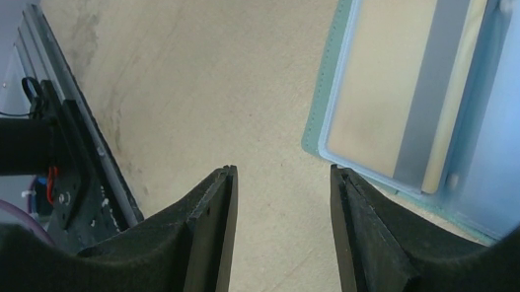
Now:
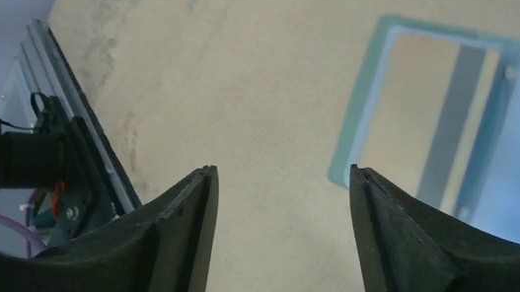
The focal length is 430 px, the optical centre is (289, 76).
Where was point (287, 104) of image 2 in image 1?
[260, 66]
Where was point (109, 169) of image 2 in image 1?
[100, 151]
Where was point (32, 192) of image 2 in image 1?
[32, 179]
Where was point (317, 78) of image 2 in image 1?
[289, 34]
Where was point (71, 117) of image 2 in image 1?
[63, 101]
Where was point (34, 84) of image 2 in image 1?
[30, 70]
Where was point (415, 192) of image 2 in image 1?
[398, 158]
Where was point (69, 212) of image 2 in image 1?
[61, 197]
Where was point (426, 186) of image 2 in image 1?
[411, 150]
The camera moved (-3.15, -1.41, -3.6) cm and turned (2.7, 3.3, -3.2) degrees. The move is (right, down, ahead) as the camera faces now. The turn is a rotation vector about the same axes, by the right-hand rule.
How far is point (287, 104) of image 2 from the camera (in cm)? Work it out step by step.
Same point in image 1: (260, 66)
Lens distortion: small
With the camera's turn undone = (260, 66) rotated by (-2.7, -3.3, 3.2) degrees = (235, 84)
Shift in x = 235 - 287 = -52 px
Pixels from centre = 235 - 289 = -54 px
Depth = (focal length * move right - pixels from centre * move ahead) / shift = (430 * (-3.15) - (-54) * (-3.6)) / (-52) = (-1354.5 - 194.4) / (-52) = -1548.9 / (-52) = 29.8 cm
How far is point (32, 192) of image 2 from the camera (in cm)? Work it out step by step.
Same point in image 1: (32, 179)
Lens distortion: small
With the camera's turn undone = (32, 179) rotated by (-2.7, -3.3, 3.2) degrees = (-13, 189)
Shift in x = -13 - 32 = -45 px
Pixels from centre = -13 - 289 = -302 px
Depth = (focal length * move right - pixels from centre * move ahead) / shift = (430 * (-3.15) - (-302) * (-3.6)) / (-45) = (-1354.5 - 1087.2) / (-45) = -2441.7 / (-45) = 54.3 cm
